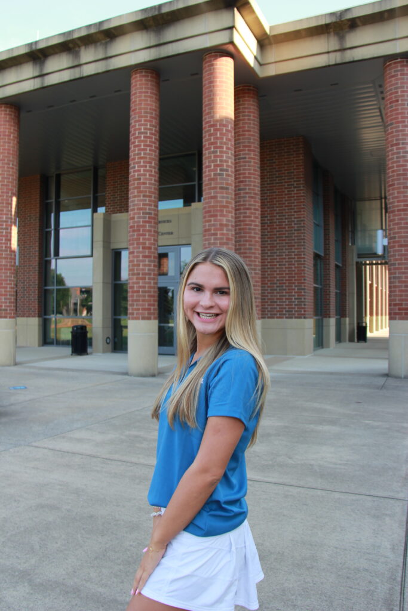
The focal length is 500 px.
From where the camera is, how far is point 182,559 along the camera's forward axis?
1.47 m

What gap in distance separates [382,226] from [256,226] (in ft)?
50.6

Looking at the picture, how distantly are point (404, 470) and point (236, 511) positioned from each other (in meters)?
3.68

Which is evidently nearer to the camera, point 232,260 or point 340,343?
point 232,260

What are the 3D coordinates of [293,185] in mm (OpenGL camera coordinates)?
(2834, 3788, -15875)

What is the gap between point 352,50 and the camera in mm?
11273

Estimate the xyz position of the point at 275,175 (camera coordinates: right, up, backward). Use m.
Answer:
(2.31, 4.21, -16.20)

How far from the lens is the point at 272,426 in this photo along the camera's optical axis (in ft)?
20.9

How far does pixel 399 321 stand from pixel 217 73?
22.0 feet

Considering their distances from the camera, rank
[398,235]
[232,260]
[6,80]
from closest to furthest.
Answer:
[232,260] < [398,235] < [6,80]

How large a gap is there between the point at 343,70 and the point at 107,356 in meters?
10.6

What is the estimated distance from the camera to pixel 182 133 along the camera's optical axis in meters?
16.0

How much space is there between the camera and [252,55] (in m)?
11.5

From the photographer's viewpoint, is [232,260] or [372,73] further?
[372,73]

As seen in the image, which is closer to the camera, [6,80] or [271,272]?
[6,80]

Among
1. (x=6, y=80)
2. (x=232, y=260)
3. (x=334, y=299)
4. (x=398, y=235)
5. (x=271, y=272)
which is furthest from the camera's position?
(x=334, y=299)

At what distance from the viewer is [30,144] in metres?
17.3

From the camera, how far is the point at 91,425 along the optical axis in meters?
6.39

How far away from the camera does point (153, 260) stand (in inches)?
452

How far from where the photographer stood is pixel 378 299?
44375 millimetres

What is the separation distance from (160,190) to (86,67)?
19.7ft

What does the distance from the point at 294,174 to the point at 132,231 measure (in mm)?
6812

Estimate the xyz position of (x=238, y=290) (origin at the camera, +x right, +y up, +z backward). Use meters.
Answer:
(0.11, 0.05, -1.68)
